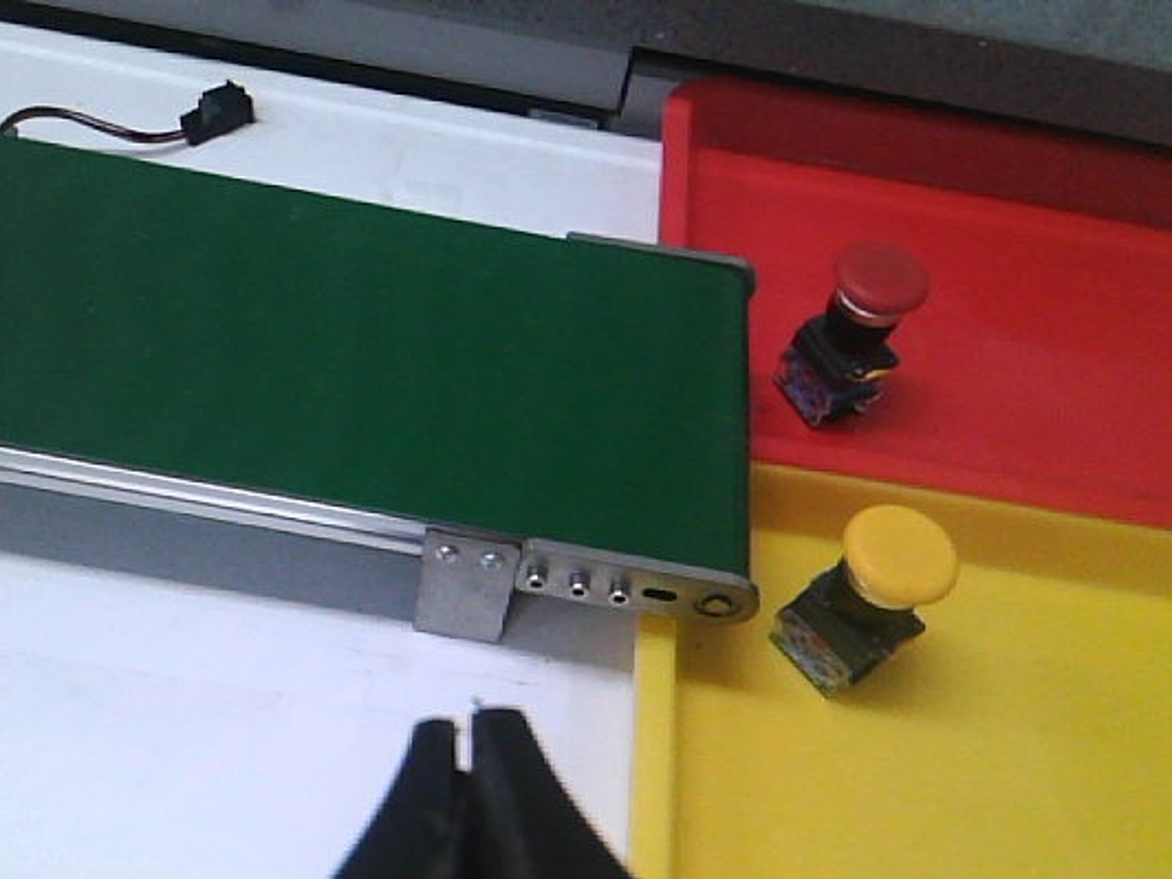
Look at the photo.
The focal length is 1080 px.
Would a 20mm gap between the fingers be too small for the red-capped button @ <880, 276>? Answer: yes
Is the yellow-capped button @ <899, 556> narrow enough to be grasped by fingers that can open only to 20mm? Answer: no
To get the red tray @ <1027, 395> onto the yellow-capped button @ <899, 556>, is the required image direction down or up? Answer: down
